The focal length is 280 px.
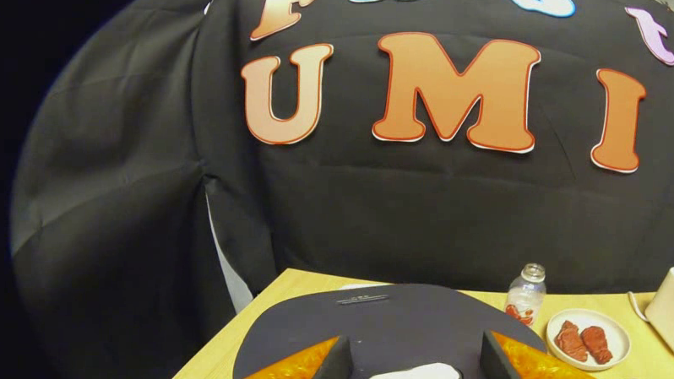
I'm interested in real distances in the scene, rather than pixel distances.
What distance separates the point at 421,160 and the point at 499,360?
0.539 meters

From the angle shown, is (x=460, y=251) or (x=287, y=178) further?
(x=287, y=178)

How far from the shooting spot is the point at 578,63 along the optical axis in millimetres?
372

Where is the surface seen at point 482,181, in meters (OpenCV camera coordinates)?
(0.318, -0.028, 0.535)

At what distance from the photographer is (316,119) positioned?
67.2 centimetres

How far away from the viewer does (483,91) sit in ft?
1.595

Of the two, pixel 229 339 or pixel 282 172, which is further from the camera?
pixel 282 172

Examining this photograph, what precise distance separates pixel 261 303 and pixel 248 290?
450mm

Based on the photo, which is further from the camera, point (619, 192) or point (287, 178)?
point (287, 178)

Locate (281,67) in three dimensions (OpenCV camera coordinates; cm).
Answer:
(-17.6, -38.8, 68.1)

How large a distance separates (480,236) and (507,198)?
0.411ft

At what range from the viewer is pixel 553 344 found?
281 mm

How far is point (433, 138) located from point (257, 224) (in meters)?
0.713

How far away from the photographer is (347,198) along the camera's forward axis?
69.3 centimetres

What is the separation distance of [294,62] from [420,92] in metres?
0.351

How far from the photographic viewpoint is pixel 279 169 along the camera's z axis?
2.547ft

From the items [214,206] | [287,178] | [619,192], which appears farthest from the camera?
[214,206]

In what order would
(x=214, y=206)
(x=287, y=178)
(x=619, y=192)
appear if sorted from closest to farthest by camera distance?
(x=619, y=192) → (x=287, y=178) → (x=214, y=206)

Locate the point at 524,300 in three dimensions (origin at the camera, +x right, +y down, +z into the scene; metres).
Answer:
(0.276, 0.186, 0.301)

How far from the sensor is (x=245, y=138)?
0.843m

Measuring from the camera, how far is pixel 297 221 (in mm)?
797

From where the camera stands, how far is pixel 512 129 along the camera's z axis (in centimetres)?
48.0

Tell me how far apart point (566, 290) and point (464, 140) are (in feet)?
1.802
